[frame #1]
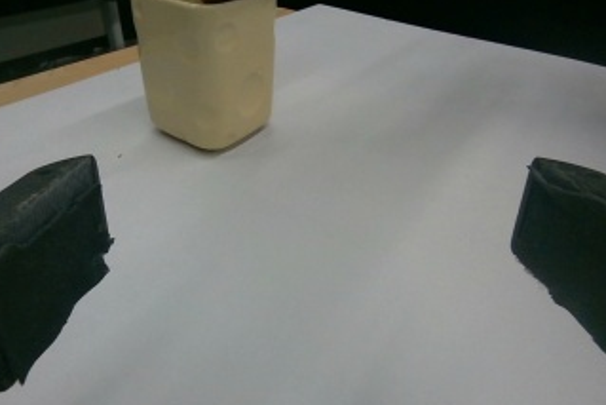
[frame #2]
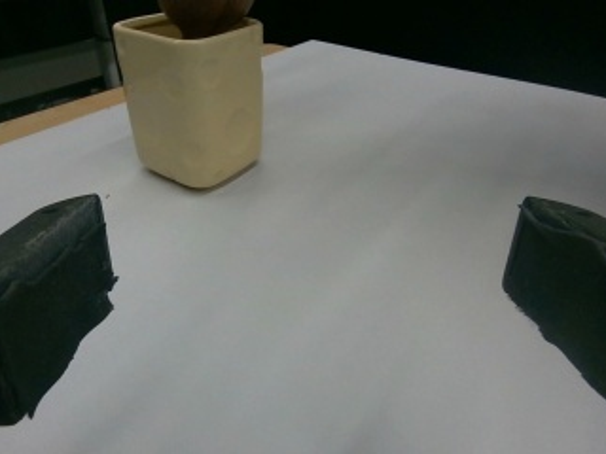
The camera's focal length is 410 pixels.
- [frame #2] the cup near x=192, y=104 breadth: 0.10 m
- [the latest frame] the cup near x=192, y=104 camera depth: 0.27 m
